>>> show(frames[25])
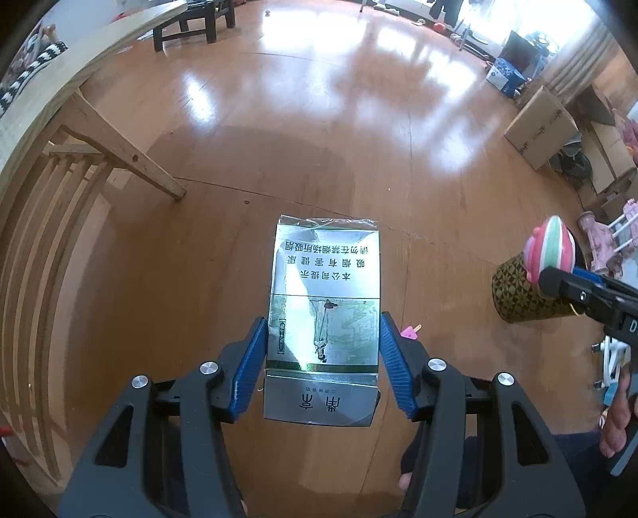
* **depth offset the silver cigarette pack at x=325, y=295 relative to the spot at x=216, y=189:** -43 cm
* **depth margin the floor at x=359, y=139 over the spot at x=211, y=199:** 14 cm
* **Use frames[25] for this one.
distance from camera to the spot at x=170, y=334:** 42 cm
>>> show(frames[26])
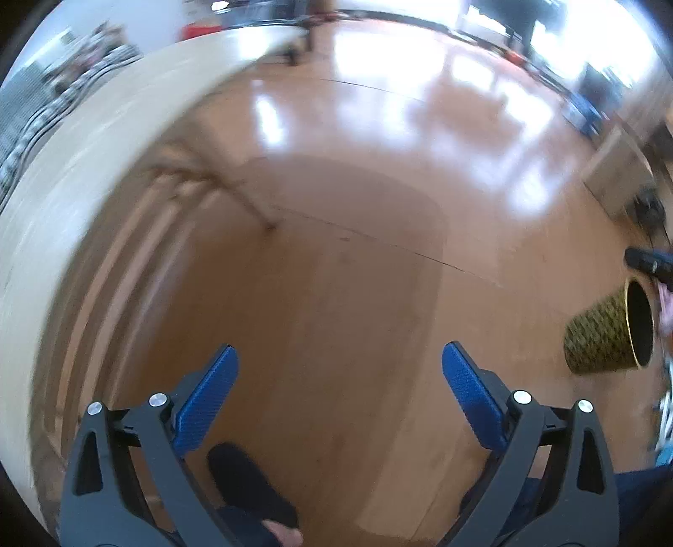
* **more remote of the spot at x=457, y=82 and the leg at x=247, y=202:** the spot at x=457, y=82
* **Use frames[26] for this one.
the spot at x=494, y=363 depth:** 50 cm
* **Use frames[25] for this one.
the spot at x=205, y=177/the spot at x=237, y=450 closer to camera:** the spot at x=237, y=450
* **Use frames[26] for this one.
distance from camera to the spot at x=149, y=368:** 47 cm
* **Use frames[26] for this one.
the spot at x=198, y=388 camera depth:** 8 cm
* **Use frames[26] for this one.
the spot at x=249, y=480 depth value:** 36 cm
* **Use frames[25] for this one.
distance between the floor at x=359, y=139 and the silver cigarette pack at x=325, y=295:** 68 cm
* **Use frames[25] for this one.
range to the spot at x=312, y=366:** 11 cm
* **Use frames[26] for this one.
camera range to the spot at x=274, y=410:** 46 cm
